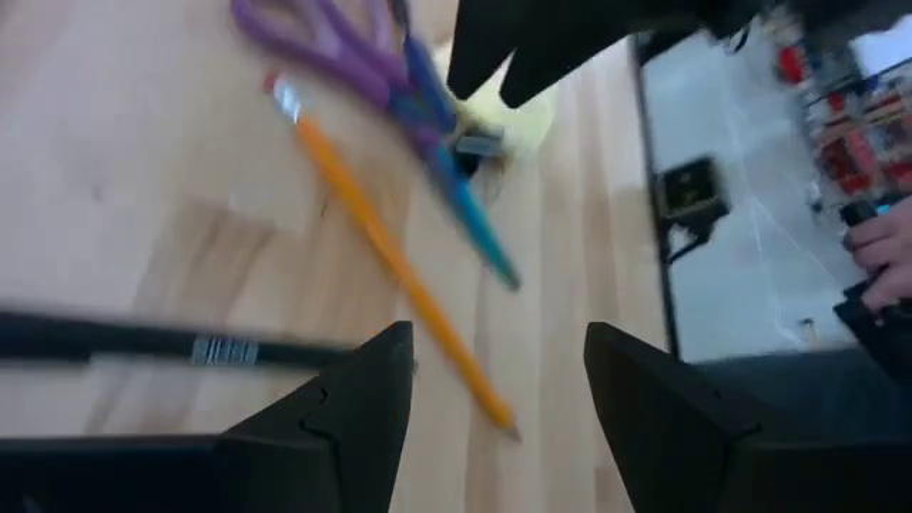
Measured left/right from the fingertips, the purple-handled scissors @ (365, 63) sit 0.055 metres left.
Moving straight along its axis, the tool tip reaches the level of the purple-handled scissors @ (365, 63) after 0.137 metres.
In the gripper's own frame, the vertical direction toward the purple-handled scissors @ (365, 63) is up.
